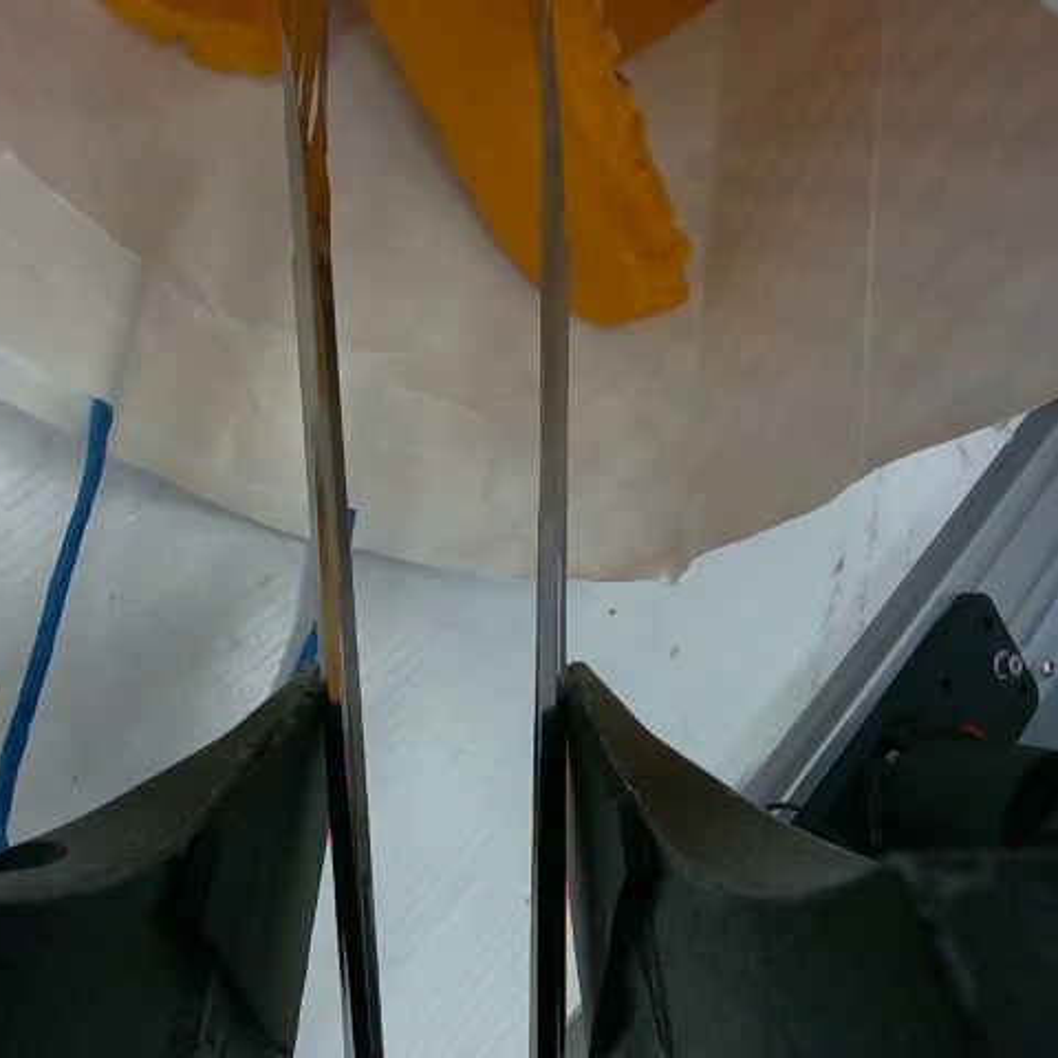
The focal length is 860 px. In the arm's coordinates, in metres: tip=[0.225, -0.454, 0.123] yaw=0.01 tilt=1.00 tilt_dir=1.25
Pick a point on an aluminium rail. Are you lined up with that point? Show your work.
Aluminium rail: at (1023, 508)
Spot straight below the gripper: (294, 646)
Offset right in the image ≈ 0.363 m
Offset up in the image ≈ 0.060 m
Image right, in the arm's axes = (cos(yaw), sin(yaw)) = (cos(0.01), sin(0.01)) = (1.000, 0.010)
Image up, in the arm's axes = (-sin(yaw), cos(yaw)) = (-0.010, 1.000)
Move = offset right × image right + offset up × image up = 0.363 × (1.000, 0.010) + 0.060 × (-0.010, 1.000) = (0.362, 0.064) m
New position = tip + move = (0.225, -0.454) + (0.362, 0.064) = (0.587, -0.390) m
Length of the move = √(0.362² + 0.064²) = 0.368 m
Lined up (within 0.02 m)? 0.368 ≥ 0.02, so no
